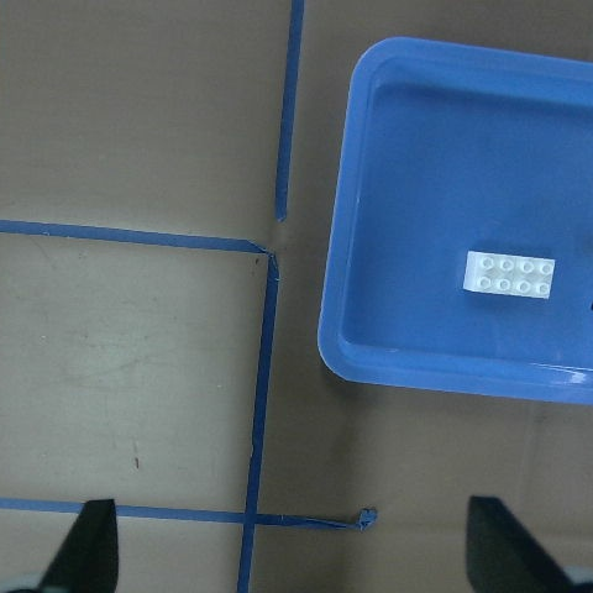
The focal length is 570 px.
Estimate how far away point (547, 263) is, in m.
0.464
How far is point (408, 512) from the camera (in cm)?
51.5
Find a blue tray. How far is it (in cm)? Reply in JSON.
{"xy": [478, 148], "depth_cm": 47.0}
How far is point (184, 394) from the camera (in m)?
0.494
